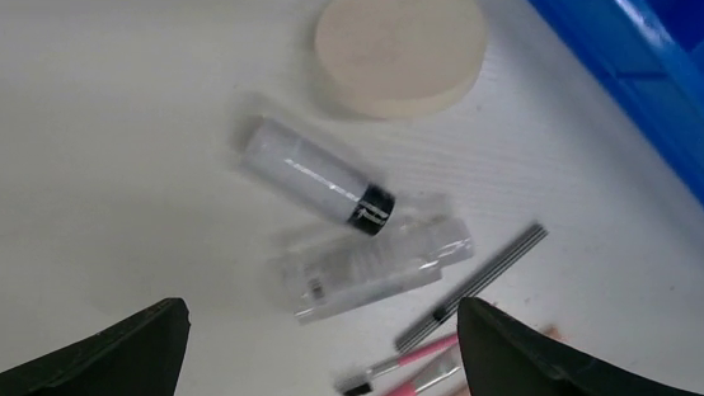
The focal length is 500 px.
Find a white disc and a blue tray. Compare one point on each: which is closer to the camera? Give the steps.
White disc: pixel (400, 41), depth ≈ 25.1 cm
Blue tray: pixel (646, 10), depth ≈ 21.1 cm
Comparison: 21.1 < 25.1
Answer: blue tray
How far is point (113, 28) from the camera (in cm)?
28.0
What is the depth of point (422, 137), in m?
0.308
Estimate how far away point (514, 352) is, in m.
0.101
